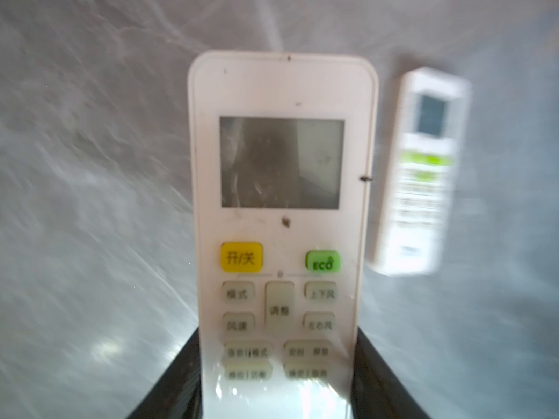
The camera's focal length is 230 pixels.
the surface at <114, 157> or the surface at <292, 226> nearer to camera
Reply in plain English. Of the surface at <292, 226> and the surface at <114, 157>, the one nearer the lens is the surface at <292, 226>.
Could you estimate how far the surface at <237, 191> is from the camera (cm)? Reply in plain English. From the viewpoint of this photo, the surface at <237, 191> is 7.1cm away.
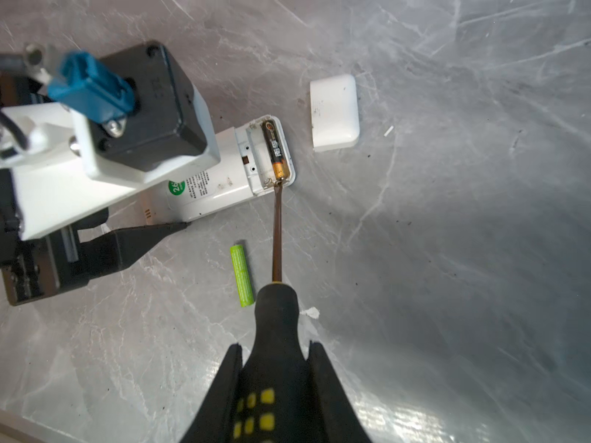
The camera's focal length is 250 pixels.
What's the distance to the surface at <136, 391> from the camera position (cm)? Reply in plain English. In this image, the depth of the surface at <136, 391> is roughly 19.5cm.
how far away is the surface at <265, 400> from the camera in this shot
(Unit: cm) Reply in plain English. Measured from the camera, the surface at <265, 400> is 6.7cm away.
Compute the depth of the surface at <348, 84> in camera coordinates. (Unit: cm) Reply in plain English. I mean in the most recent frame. Measured from the camera, the surface at <348, 84> is 18.9cm away.
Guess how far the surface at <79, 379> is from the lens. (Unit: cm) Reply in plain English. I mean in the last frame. Looking through the camera, the surface at <79, 379> is about 20.6cm away.
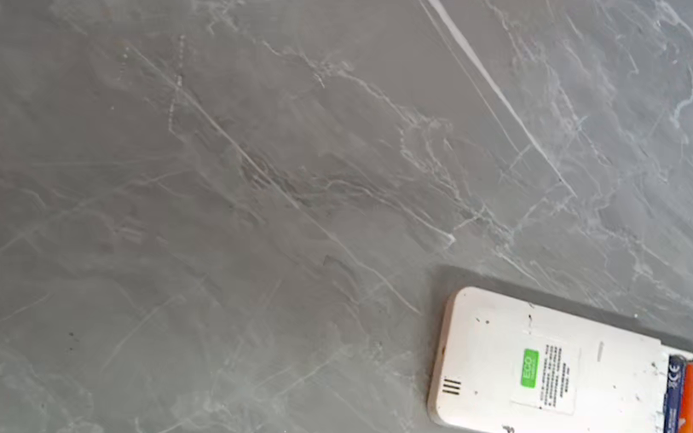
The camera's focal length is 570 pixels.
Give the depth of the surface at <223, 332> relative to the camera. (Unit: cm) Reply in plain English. The z-distance from the camera to the surface at <223, 332> is 23.9cm.
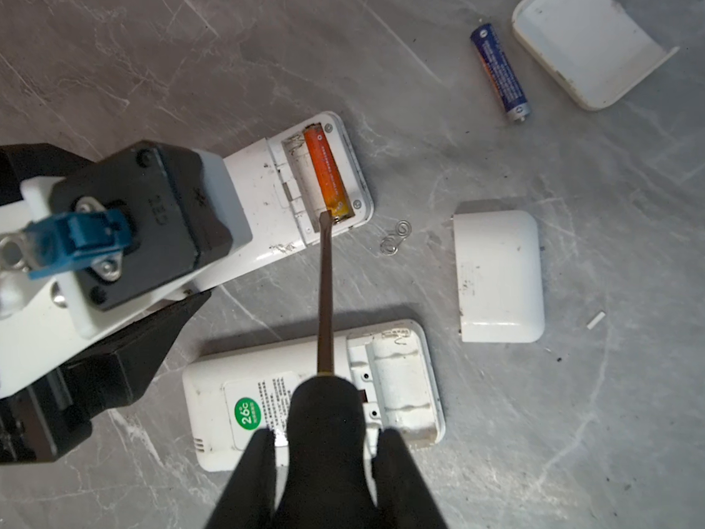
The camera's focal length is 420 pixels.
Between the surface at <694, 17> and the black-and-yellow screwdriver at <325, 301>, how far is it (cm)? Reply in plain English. The actual distance between the black-and-yellow screwdriver at <325, 301> and the surface at <694, 17> is close to 18.3cm.
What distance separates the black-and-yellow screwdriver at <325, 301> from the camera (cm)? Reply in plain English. Relative to the camera, the black-and-yellow screwdriver at <325, 301> sits at a depth of 14.2cm.
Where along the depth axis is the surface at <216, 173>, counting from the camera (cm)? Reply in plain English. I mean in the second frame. From where the picture was taken, the surface at <216, 173> is about 18.9cm away.
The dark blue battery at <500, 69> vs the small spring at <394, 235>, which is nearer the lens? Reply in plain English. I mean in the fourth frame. Looking at the dark blue battery at <500, 69> and the small spring at <394, 235>, what sits nearer the lens is the dark blue battery.
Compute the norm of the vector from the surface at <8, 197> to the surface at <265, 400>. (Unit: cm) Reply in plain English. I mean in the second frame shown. The actual distance between the surface at <8, 197> and the surface at <265, 400> is close to 12.8cm.
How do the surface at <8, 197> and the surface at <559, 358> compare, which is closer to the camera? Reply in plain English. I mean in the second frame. Of the surface at <8, 197> and the surface at <559, 358>, the lower depth value goes to the surface at <8, 197>.
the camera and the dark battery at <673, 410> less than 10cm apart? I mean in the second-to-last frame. No
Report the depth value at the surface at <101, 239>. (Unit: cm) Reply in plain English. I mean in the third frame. The surface at <101, 239> appears at a camera distance of 24.7cm.
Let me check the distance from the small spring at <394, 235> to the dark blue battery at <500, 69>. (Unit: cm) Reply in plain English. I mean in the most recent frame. The estimated distance from the dark blue battery at <500, 69> to the small spring at <394, 235> is 8.4cm.
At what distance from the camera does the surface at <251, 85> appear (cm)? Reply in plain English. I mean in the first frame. In camera coordinates, the surface at <251, 85> has a depth of 6.6cm.
